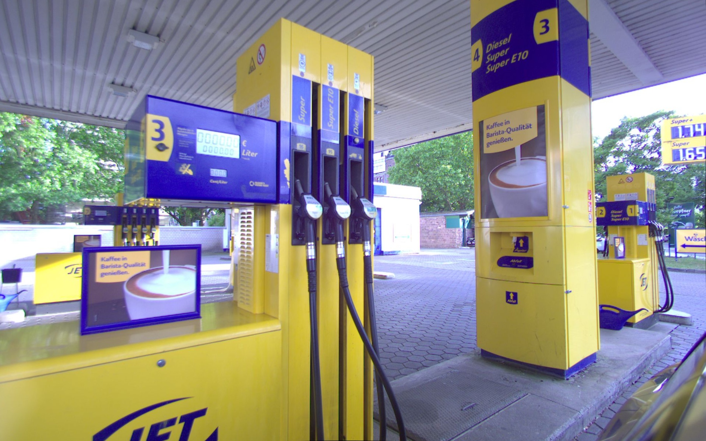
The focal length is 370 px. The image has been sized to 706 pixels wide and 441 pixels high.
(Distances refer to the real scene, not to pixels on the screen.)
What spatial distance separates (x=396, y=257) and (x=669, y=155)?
13.7 metres

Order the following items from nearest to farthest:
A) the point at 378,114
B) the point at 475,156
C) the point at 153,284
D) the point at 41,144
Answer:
the point at 378,114, the point at 475,156, the point at 153,284, the point at 41,144

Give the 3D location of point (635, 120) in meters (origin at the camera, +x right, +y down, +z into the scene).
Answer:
(18.05, -5.79, 22.92)

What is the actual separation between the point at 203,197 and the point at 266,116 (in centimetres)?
39

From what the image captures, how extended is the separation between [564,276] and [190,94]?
48.1 ft

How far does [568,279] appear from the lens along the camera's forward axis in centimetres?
1199

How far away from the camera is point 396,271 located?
13676mm

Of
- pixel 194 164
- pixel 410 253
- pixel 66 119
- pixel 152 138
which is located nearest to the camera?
pixel 194 164

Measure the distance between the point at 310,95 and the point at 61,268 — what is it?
6982 mm

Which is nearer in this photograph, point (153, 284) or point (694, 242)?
point (153, 284)

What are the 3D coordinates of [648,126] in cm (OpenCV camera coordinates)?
(1949, -563, 2369)

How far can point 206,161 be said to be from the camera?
4.78ft

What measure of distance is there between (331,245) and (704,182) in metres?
64.6

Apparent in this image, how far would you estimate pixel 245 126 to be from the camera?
1.55m

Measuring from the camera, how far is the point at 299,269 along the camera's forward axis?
45.9 feet

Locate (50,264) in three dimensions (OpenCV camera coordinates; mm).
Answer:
(-5238, 822, 6422)

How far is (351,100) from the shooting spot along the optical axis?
1.63 meters

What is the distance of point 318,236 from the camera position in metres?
20.3

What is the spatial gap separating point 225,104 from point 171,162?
29 centimetres

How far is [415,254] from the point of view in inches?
942

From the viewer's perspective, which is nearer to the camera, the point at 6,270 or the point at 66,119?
the point at 6,270

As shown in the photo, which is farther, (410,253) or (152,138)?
(410,253)

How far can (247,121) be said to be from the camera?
156 centimetres
